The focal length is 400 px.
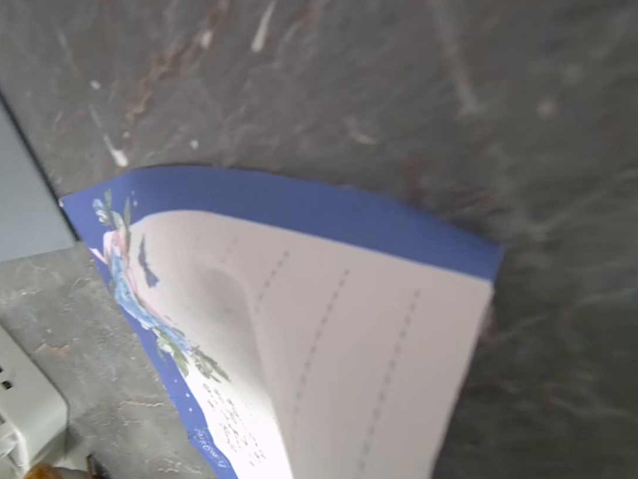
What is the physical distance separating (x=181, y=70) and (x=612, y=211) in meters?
0.070

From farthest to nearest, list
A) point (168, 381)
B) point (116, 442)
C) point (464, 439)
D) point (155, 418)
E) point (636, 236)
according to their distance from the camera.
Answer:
point (116, 442) → point (155, 418) → point (168, 381) → point (464, 439) → point (636, 236)

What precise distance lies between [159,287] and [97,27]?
5.1 cm

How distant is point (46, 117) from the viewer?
106 millimetres

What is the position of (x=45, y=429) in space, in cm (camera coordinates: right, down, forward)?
(-15.3, 10.0, 22.6)

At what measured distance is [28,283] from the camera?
0.561ft

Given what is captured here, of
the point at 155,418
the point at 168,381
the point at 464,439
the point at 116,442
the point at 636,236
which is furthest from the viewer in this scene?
the point at 116,442

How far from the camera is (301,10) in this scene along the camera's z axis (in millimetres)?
56

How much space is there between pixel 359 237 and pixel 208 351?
0.057 meters

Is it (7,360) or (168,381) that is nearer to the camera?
(168,381)

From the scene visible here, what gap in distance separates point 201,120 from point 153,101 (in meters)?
0.013

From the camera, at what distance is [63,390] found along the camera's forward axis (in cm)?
21.8

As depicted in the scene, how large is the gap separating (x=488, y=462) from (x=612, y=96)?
6.2 centimetres

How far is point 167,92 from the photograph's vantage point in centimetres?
7.7

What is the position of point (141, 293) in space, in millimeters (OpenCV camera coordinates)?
(-45, 13, 103)

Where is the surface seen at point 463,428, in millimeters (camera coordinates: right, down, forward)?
(27, 33, 71)

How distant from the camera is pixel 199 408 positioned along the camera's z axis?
4.84 inches

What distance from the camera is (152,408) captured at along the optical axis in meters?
0.155

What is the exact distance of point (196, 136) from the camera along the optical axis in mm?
78

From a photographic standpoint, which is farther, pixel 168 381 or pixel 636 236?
pixel 168 381

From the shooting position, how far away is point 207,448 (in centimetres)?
13.4

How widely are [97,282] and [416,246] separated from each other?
11.5 centimetres
